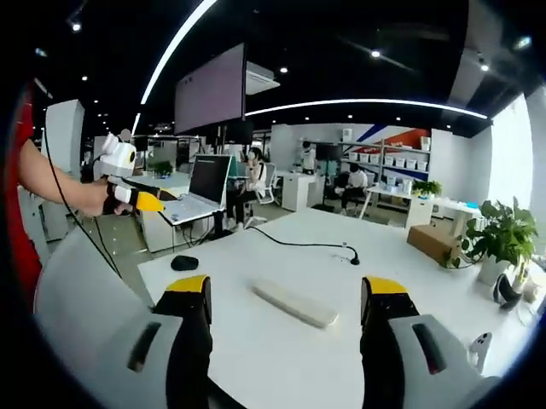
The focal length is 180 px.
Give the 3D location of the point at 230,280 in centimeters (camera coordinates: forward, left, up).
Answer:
(50.0, 15.5, -25.1)

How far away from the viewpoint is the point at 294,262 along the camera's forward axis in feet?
2.06

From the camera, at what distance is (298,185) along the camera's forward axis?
3882 millimetres

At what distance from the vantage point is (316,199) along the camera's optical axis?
15.304 ft

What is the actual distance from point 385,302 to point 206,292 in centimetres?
9.8

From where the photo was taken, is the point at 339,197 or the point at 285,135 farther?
the point at 285,135

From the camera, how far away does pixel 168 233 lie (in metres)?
1.92

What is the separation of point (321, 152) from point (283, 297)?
439.2cm

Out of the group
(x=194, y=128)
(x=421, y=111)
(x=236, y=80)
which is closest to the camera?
(x=236, y=80)

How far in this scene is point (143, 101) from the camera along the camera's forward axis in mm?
2861

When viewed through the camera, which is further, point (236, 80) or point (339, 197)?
point (339, 197)

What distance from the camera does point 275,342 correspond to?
29.1cm

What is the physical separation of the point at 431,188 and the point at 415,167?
215.0 centimetres

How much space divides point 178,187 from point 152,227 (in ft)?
1.97

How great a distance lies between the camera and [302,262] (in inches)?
24.87

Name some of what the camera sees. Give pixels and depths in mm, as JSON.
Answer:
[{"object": "black mouse", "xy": [183, 262], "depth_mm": 510}]

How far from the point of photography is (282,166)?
19.207 ft

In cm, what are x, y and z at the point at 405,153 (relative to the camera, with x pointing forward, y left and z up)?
(429.1, -368.9, 135.6)
